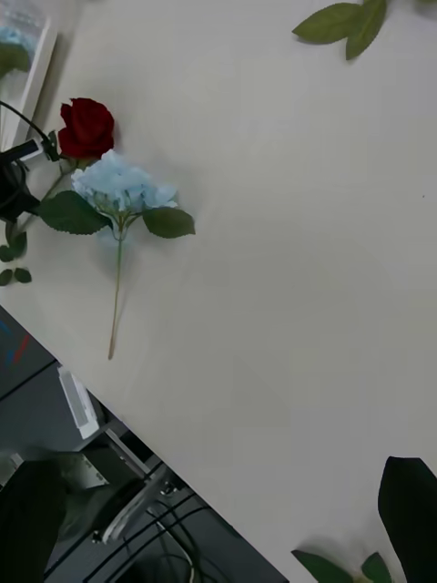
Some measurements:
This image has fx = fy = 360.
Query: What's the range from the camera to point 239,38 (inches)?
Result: About 18.4 inches.
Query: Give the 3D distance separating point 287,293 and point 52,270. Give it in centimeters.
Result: About 44.2 centimeters.
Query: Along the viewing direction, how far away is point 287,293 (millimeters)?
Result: About 443 millimeters.
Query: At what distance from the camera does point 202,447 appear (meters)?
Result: About 0.505 meters.
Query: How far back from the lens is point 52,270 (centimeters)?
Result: About 65.3 centimeters.
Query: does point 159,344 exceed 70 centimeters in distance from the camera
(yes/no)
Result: No.
